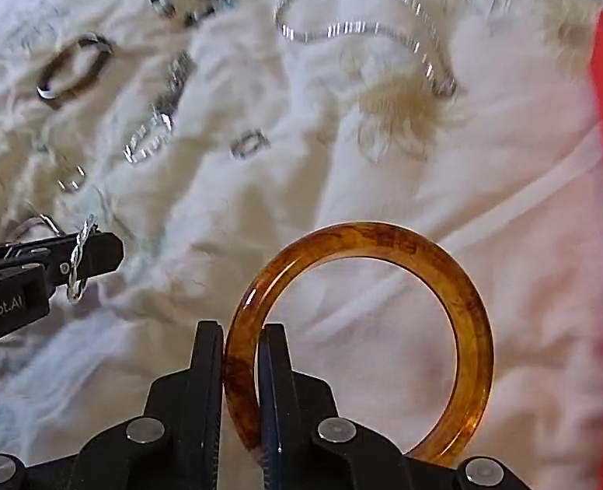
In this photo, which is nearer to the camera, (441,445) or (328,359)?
(441,445)

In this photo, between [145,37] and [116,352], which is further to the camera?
[145,37]

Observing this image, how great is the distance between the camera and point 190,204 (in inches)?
9.78

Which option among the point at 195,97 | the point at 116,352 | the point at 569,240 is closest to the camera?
the point at 569,240

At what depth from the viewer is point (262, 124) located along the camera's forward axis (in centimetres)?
26.8

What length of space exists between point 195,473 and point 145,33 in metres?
0.363

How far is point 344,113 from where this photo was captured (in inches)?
9.70

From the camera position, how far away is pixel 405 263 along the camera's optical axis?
0.134 metres

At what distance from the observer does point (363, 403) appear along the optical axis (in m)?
0.174

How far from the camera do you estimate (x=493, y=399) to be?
15.9cm

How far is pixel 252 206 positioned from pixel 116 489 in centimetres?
17.8

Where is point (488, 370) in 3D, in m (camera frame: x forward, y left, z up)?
(0.122, -0.052, -0.034)

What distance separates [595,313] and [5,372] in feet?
0.944

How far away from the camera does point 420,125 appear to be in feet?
0.761

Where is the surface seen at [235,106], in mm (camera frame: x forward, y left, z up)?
(284, 39, 85)

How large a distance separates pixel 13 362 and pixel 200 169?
0.507 ft

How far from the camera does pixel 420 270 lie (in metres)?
0.132
